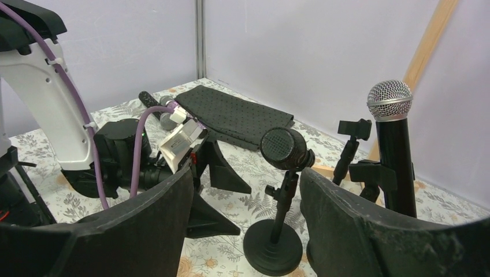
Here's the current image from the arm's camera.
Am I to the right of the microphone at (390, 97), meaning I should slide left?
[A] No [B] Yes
[A] No
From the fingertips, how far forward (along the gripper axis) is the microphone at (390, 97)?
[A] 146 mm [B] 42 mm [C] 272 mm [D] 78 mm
[A] 146 mm
